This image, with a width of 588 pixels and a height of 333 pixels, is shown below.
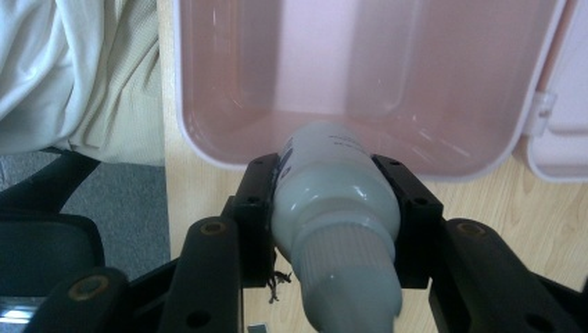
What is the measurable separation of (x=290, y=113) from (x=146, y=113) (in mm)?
145

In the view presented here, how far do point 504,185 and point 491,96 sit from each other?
0.161 meters

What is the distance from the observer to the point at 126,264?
3.323 ft

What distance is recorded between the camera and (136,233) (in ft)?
3.190

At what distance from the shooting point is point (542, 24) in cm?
13.6

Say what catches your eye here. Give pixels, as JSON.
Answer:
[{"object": "white bottle", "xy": [333, 201]}]

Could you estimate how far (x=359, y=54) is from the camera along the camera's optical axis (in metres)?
0.238

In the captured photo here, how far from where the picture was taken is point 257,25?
0.228m

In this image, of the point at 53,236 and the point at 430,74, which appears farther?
the point at 53,236

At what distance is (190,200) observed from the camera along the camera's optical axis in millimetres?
283

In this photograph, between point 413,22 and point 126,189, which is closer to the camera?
point 413,22

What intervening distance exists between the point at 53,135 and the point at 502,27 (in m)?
0.370

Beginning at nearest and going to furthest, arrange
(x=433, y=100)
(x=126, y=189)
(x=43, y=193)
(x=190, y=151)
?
(x=433, y=100), (x=190, y=151), (x=43, y=193), (x=126, y=189)

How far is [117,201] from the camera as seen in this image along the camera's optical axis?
0.930 metres

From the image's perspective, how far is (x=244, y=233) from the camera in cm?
7.9

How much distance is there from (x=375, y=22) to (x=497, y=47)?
94 millimetres

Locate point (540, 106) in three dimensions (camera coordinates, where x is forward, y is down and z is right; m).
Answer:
(0.144, -0.029, 0.119)

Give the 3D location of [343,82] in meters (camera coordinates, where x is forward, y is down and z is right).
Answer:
(0.245, -0.069, 0.041)
